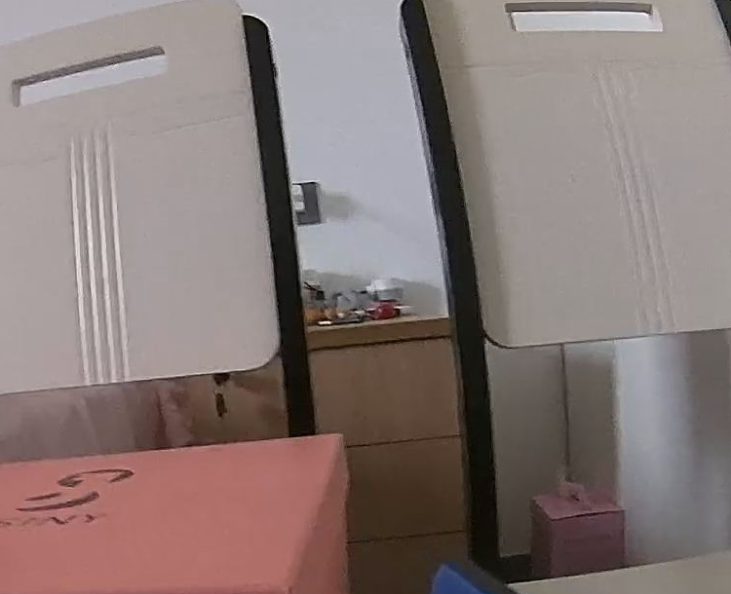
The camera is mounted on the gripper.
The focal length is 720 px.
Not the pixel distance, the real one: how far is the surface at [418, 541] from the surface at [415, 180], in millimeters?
Around 725 millimeters.

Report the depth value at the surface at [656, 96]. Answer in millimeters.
Around 581 millimeters.

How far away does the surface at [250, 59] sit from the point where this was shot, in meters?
Around 0.590 meters.

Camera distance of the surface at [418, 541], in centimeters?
Around 104.1 centimeters.

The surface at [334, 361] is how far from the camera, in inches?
Around 40.4 inches.

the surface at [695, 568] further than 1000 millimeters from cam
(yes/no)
No.

